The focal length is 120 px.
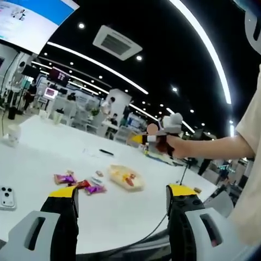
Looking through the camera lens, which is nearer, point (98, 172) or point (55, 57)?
point (98, 172)

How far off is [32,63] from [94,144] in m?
6.784

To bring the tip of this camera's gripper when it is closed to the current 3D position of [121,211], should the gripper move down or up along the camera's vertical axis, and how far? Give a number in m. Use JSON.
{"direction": "down", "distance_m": 0.227}

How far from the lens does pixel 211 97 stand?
293.7 cm

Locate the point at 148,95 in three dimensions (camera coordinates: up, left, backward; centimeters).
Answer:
(165.4, -85.3, -525.3)

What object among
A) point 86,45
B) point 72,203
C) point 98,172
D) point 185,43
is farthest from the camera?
point 86,45

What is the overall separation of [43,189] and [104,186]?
0.810 ft

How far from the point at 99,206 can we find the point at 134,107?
5106mm

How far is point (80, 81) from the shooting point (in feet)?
16.381

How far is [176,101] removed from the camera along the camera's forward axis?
453.7cm

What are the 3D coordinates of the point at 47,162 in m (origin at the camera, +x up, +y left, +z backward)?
(-0.133, 0.345, -0.375)

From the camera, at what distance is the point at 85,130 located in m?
2.406

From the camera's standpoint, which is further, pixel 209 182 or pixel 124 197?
pixel 209 182

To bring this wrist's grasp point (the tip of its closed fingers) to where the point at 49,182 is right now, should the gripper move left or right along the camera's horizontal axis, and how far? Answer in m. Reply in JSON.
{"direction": "left", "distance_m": 0.250}

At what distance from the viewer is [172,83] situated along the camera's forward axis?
344.0cm

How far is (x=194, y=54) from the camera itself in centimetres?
178.6

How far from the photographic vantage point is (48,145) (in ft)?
1.645

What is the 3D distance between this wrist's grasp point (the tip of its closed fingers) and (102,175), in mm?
440

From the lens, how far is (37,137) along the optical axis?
514 mm

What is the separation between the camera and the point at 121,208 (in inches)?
13.53

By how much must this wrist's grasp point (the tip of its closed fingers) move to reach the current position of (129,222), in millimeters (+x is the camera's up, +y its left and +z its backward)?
(-243, -19, -162)

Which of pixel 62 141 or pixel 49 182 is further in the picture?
pixel 62 141

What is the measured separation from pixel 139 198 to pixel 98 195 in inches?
7.59

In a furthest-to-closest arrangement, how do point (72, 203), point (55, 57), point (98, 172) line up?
point (55, 57), point (98, 172), point (72, 203)

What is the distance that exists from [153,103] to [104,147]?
187.14 inches

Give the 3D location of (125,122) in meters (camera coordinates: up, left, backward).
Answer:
(0.360, 0.220, -4.929)

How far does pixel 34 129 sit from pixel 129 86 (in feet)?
16.832
